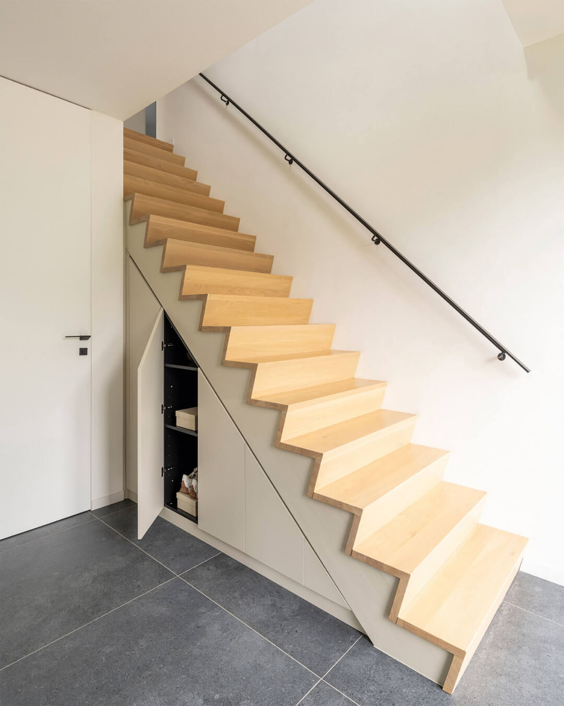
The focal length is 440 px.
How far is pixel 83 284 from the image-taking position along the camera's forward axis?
2.50m

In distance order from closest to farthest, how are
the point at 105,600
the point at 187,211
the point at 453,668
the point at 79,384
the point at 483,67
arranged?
the point at 453,668 → the point at 105,600 → the point at 483,67 → the point at 79,384 → the point at 187,211

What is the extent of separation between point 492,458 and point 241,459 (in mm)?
1230

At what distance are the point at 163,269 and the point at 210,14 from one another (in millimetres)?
1160

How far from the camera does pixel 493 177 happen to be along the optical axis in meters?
2.11

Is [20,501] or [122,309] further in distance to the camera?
[122,309]

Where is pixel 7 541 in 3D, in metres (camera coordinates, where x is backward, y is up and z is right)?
(-2.24, -0.96, -1.40)

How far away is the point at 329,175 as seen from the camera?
2.75 metres

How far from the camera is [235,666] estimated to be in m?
1.47

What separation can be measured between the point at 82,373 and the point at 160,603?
1.34 meters

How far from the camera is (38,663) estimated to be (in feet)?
4.80

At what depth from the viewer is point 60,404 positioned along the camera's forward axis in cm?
242

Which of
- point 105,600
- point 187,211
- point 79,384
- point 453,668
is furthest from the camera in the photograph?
point 187,211

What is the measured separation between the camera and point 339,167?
2.70 m

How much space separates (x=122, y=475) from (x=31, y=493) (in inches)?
21.7

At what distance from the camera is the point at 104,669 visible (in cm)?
144

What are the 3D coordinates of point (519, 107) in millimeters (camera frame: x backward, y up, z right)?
(-2021, 1128, 1095)

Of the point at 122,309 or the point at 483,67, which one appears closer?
the point at 483,67

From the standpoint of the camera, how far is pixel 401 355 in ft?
8.02

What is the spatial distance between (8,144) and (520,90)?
8.10 ft

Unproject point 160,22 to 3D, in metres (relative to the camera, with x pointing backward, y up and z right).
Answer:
(-1.79, 1.35, -0.50)

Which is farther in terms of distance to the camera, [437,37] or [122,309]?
[122,309]

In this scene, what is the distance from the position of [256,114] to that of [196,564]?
2.95 m
